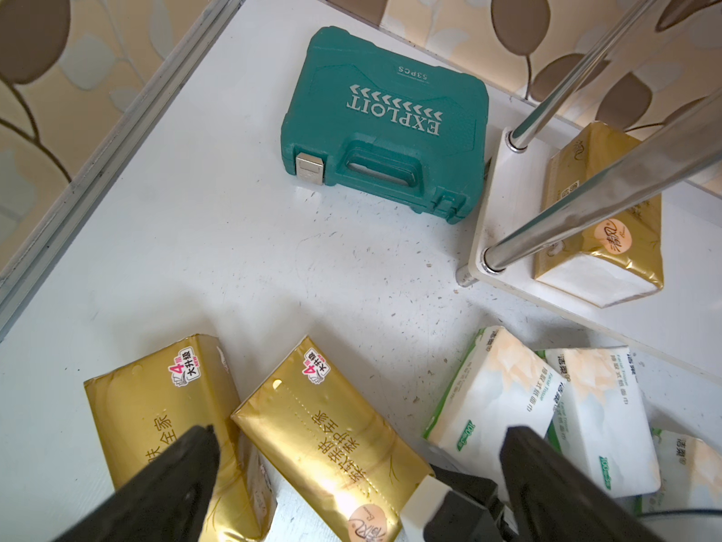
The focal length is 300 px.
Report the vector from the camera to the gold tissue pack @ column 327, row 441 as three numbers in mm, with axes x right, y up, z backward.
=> (-27, -128, -241)
